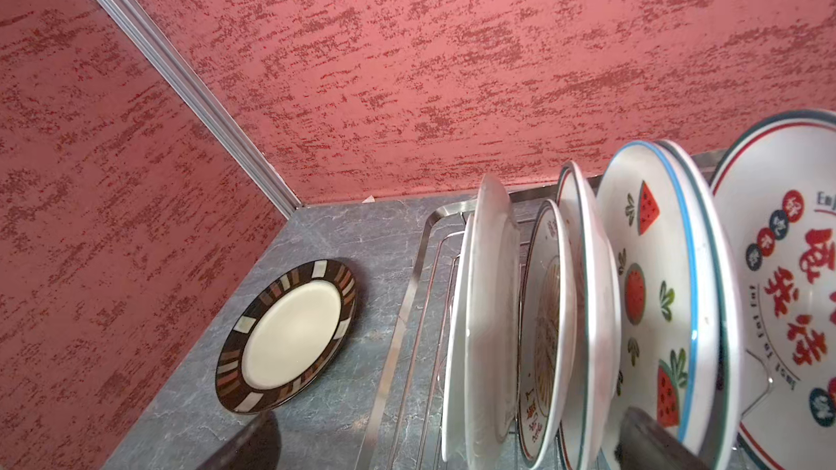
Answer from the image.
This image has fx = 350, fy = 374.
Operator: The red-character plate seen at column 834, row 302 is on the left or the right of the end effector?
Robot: right
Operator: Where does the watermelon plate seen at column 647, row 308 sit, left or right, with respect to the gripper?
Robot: right
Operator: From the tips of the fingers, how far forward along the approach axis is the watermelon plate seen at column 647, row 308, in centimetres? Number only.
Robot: 11.4
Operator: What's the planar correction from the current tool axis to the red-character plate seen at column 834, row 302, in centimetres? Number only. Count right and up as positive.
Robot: (20.8, -2.6)
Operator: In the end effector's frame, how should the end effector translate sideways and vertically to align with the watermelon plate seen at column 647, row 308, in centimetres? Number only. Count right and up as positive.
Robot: (13.1, -5.1)
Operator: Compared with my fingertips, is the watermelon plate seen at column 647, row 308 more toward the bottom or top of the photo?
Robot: top
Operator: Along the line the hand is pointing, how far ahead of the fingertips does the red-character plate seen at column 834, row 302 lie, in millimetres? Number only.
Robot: 85
